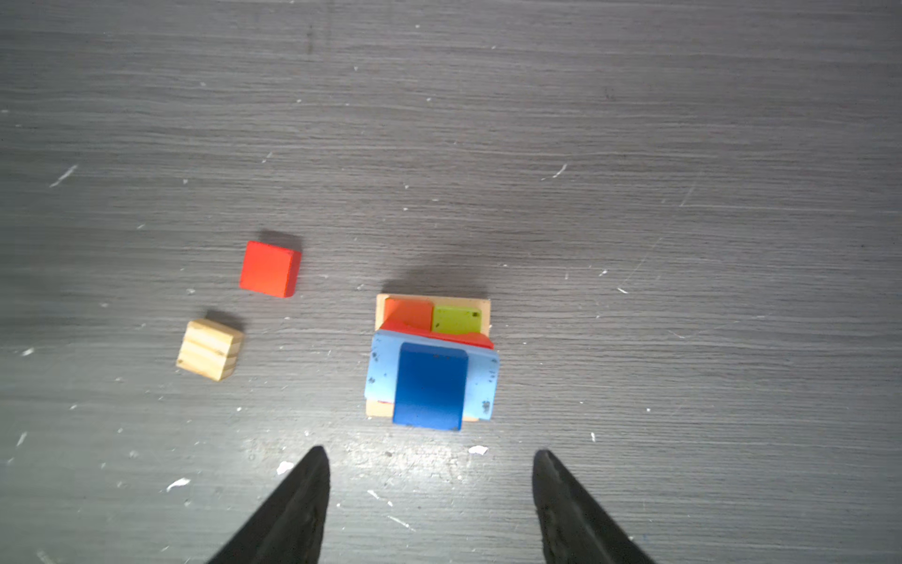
Tell me which is closer to the gripper: the dark blue block or the red cube. the dark blue block
